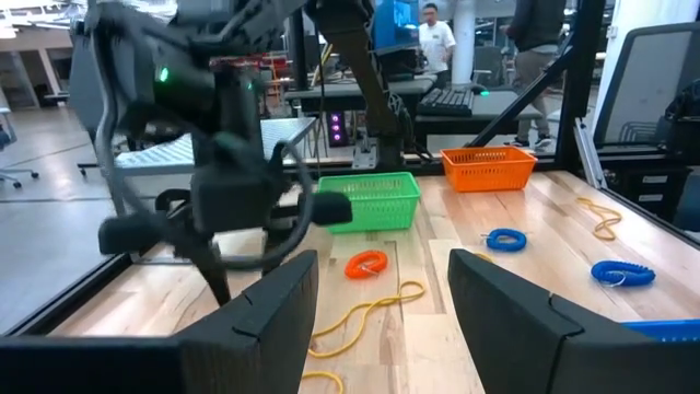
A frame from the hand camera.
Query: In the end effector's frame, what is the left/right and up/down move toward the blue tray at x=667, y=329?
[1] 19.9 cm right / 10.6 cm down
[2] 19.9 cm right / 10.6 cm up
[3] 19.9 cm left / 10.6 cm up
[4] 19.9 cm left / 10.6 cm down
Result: [1]
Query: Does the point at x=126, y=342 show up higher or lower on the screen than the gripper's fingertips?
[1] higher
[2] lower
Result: [2]
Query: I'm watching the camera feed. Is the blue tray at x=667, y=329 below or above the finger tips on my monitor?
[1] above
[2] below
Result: [2]
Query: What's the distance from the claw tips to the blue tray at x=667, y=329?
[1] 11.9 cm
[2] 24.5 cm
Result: [2]
